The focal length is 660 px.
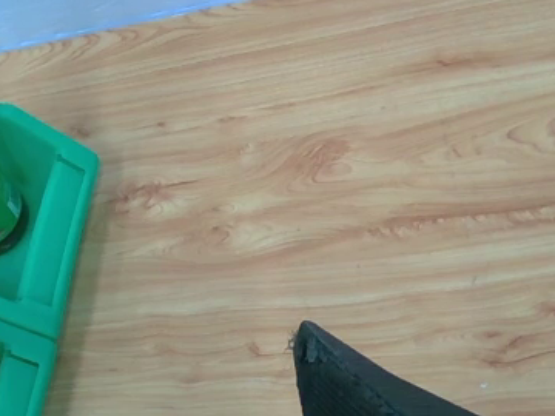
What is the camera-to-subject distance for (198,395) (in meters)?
0.362

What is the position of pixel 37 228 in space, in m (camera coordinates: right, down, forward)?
(-0.137, 0.011, 0.362)

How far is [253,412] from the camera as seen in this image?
14.07 inches

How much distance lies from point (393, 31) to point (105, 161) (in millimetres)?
213

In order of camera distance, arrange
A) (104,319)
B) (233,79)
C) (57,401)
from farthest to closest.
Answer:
1. (233,79)
2. (104,319)
3. (57,401)

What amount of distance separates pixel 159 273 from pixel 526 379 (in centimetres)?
20.5

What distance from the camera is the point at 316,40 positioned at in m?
0.476

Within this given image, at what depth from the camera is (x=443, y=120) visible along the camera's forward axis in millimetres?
441

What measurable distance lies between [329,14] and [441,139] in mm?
124

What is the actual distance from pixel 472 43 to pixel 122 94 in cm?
23.3

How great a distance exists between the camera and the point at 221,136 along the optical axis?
44.2 cm

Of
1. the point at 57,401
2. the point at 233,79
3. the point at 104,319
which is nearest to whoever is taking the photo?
the point at 57,401

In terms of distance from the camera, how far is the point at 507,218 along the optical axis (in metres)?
0.408

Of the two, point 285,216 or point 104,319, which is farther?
point 285,216

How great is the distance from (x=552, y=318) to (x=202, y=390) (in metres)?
0.189

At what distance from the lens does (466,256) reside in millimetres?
397

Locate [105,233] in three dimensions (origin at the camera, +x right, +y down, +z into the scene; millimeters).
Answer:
(-109, 16, 411)

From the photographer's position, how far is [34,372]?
0.336 metres

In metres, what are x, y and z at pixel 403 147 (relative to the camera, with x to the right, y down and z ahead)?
(0.074, -0.037, 0.433)

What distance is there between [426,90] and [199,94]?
14.6cm

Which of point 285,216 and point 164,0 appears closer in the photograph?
point 285,216

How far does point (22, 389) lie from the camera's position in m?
0.328

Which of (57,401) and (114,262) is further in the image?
(114,262)
